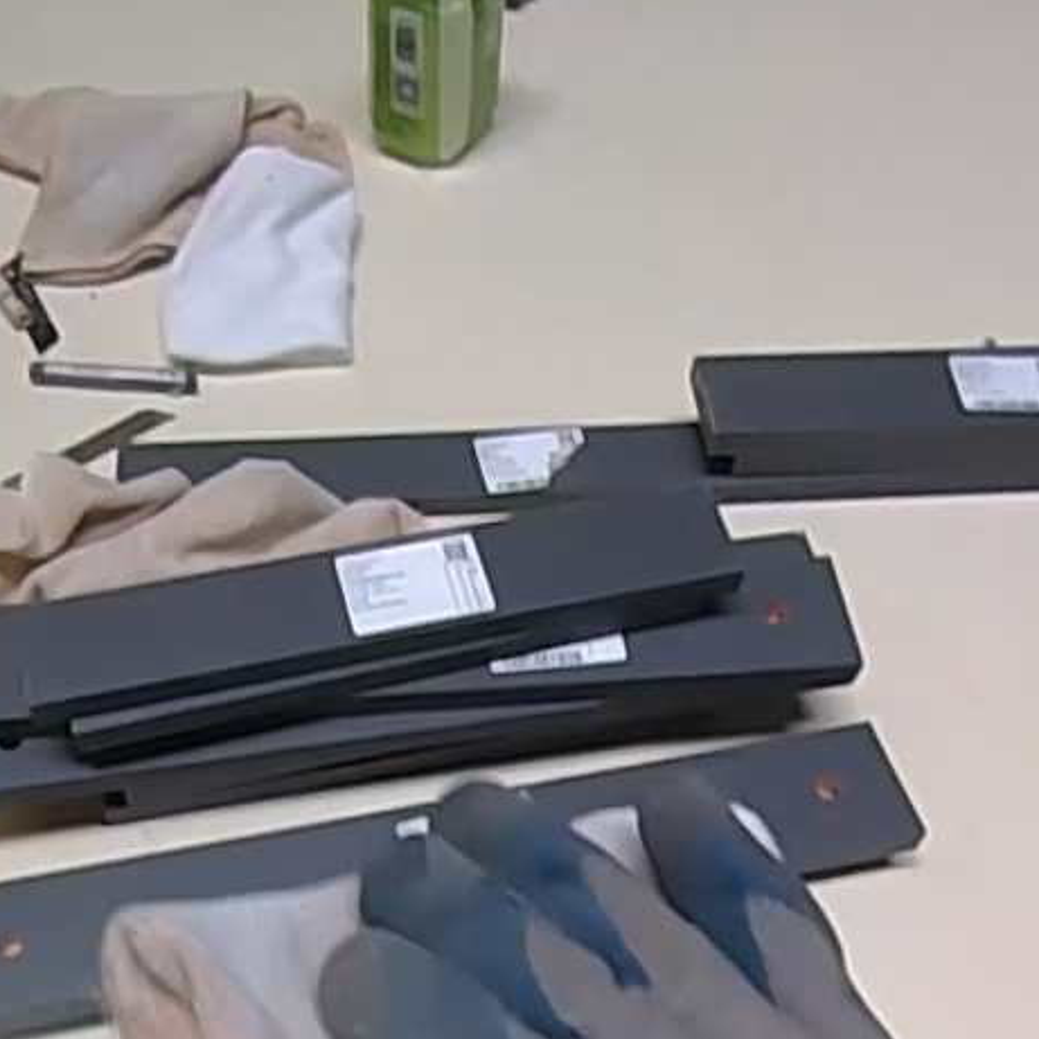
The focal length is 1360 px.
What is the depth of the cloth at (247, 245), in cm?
83.1
